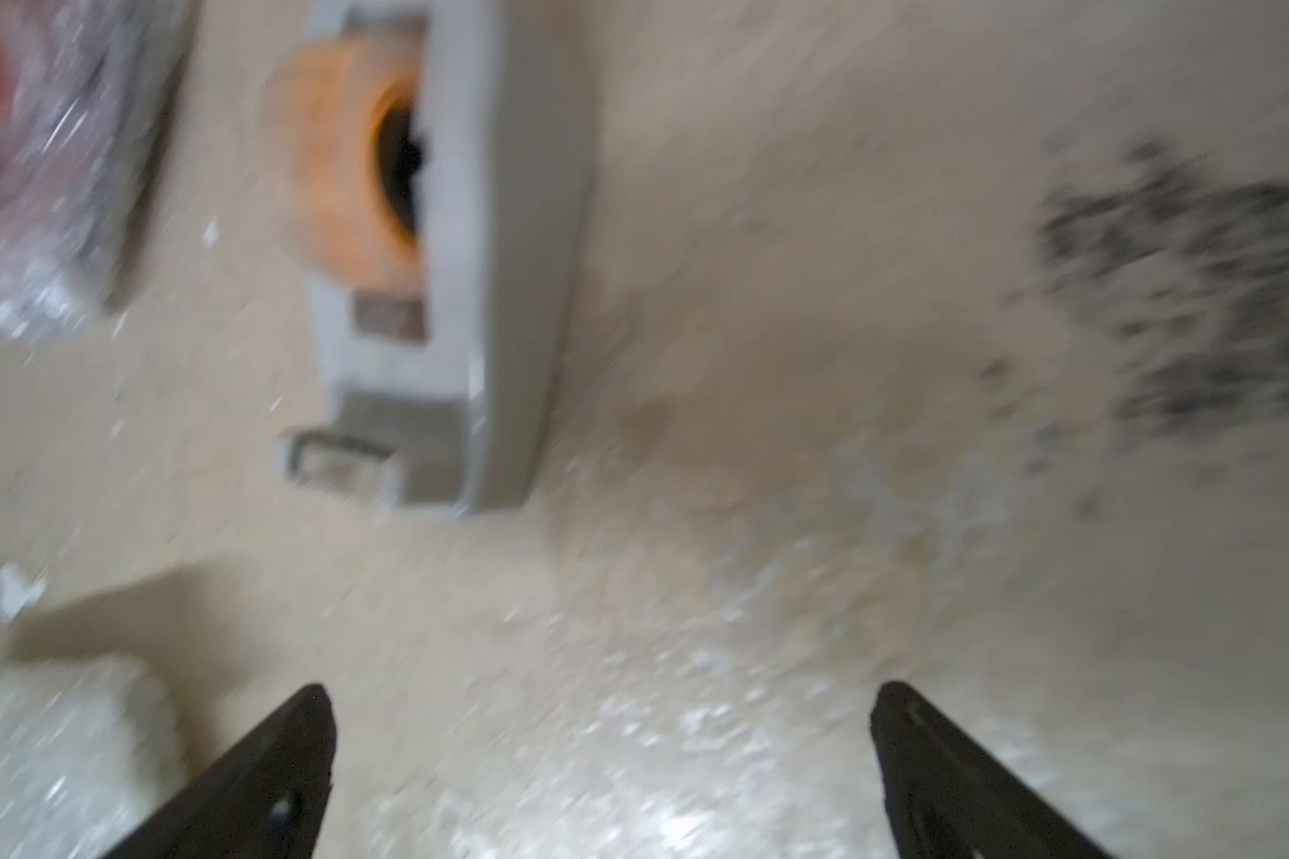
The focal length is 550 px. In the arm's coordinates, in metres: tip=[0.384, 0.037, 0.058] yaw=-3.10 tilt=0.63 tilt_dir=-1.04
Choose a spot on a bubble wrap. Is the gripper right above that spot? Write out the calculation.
Bubble wrap: pixel (6, 36)
Where the gripper would land: (659, 636)
Error right in the picture ≈ -0.195 m
Error up in the picture ≈ 0.161 m
Picture right, in the arm's axes = (cos(yaw), sin(yaw)) = (cos(-3.10), sin(-3.10)) = (-0.999, -0.042)
Picture up, in the arm's axes = (-sin(yaw), cos(yaw)) = (0.042, -0.999)
Move = error right × picture right + error up × picture up = -0.195 × (-0.999, -0.042) + 0.161 × (0.042, -0.999) = (0.202, -0.153) m
Goal = tip + move = (0.384, 0.037) + (0.202, -0.153) = (0.586, -0.116) m
Distance to move = √(0.202² + (-0.153)²) = 0.253 m
Lined up (within 0.02 m)? 0.253 ≥ 0.02, so no
